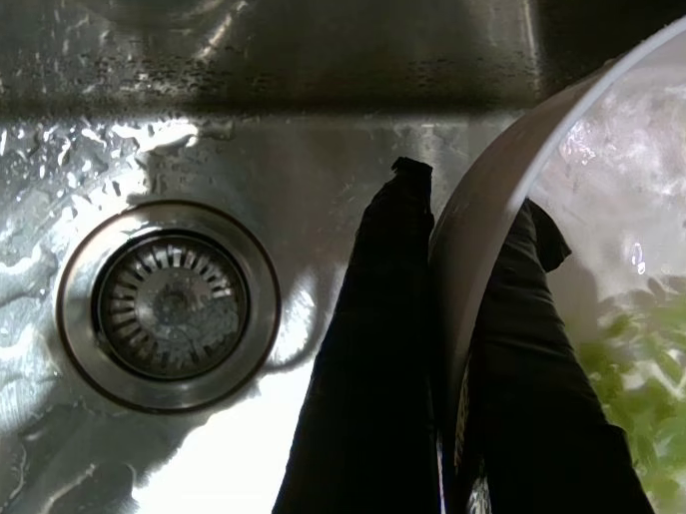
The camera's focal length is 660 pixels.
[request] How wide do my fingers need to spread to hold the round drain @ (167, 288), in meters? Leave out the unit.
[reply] 0.115
